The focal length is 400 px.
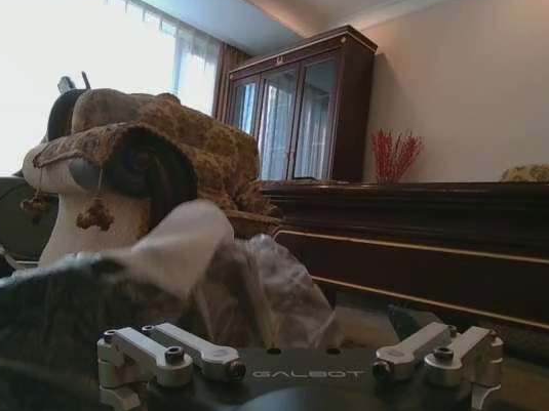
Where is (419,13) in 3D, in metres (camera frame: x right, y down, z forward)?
(1.158, -1.536, 3.249)

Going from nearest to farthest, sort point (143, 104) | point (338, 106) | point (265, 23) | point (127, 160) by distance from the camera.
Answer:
1. point (127, 160)
2. point (143, 104)
3. point (338, 106)
4. point (265, 23)

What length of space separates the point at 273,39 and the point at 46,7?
1.997m

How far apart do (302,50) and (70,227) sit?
2646 millimetres

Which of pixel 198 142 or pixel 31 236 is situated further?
pixel 31 236

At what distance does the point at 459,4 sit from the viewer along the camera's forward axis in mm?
3010

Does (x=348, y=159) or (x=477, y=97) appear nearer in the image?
(x=477, y=97)

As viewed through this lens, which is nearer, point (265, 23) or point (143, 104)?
point (143, 104)

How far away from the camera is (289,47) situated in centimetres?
363.4

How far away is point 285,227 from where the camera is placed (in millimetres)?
944

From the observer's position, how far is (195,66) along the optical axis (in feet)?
13.856

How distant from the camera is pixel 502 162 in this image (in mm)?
2622

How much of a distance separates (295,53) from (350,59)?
0.566 metres

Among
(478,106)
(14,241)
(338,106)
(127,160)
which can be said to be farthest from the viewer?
(338,106)

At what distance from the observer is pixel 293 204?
913 millimetres

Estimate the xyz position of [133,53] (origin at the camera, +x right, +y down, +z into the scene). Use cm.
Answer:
(-130.9, -141.4, 377.4)

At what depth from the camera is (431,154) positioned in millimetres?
2990

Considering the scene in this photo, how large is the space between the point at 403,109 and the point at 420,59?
39.5 cm

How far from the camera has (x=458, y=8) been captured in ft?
9.885

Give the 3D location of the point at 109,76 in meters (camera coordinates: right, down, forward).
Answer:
(-1.481, -1.158, 3.625)

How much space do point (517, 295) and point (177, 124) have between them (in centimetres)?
167.1

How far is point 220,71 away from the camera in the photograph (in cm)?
435.1

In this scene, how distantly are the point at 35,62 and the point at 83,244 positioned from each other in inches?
99.45
